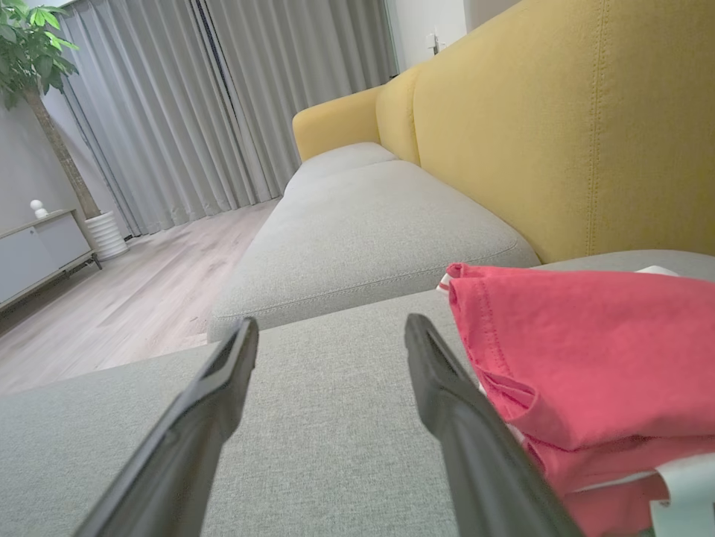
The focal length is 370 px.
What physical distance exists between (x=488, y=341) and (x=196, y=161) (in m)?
3.837

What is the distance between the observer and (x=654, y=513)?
0.149m

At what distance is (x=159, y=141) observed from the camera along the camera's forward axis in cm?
339.6

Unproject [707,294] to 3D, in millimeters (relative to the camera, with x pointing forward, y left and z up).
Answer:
(208, -191, -14)

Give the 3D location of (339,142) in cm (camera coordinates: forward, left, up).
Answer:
(268.6, 13.1, 89.0)

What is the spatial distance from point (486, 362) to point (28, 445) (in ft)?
1.309

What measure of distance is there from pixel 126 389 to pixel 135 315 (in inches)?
58.87

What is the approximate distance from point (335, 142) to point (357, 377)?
2.598 m

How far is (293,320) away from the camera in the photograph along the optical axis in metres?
0.565

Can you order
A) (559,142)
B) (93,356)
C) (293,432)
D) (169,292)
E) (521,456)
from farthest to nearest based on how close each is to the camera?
(169,292), (93,356), (559,142), (293,432), (521,456)

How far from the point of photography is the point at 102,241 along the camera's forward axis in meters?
2.874

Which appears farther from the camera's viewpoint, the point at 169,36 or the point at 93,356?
the point at 169,36

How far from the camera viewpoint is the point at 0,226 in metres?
2.272

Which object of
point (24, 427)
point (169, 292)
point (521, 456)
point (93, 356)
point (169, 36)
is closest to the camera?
point (521, 456)

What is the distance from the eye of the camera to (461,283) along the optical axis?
0.222 metres

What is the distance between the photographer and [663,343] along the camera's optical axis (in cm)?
18.5

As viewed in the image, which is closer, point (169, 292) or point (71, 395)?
point (71, 395)

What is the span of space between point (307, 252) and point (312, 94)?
3138 millimetres

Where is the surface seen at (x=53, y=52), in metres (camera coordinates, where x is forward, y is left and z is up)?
(2.504, 2.181, 1.564)

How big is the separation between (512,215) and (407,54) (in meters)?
2.554

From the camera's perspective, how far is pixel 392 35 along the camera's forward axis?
3.226 meters

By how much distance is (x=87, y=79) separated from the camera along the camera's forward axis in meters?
3.178

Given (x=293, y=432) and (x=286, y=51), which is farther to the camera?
(x=286, y=51)
